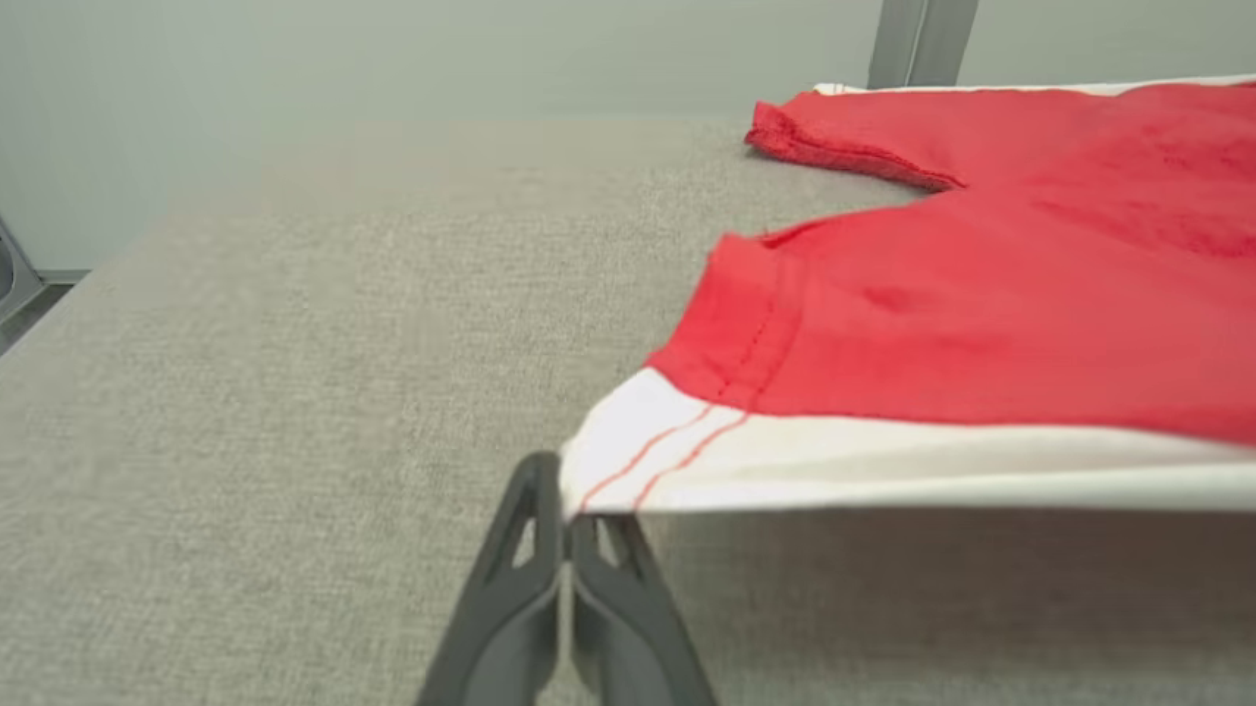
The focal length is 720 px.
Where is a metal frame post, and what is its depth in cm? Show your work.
Position in the image: (933, 6)
Endpoints: (882, 0), (972, 19)
Size in the image = sqrt((972 - 882)**2 + (19 - 0)**2) = 92 px
Actual size ~ 7.4 cm
Distance from the camera = focal length * actual size / size in the image = 720 * 7.4 / 92 = 57.9 cm
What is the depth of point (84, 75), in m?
0.71
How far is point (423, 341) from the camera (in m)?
0.22
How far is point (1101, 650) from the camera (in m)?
0.13
